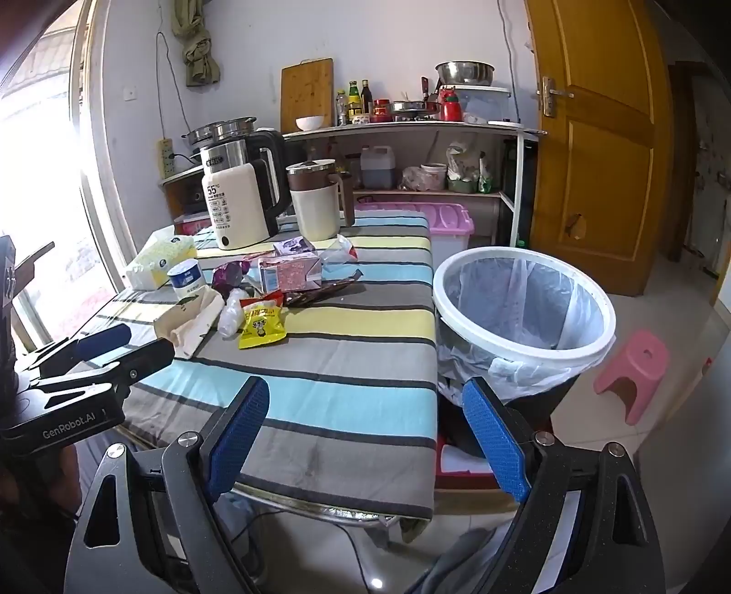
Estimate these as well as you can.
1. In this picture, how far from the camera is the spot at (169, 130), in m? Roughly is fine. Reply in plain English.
About 1.07 m.
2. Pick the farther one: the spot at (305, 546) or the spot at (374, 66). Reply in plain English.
The spot at (374, 66), I'd say.
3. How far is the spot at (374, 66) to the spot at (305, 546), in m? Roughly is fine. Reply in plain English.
Somewhere around 1.87 m.
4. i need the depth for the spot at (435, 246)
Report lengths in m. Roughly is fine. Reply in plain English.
Depth: 1.02 m.
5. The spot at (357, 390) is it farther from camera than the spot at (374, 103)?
no
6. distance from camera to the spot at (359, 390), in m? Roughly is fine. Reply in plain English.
Its depth is about 0.21 m.
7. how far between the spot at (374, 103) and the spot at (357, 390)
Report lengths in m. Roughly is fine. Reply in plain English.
Around 1.39 m, point to point.
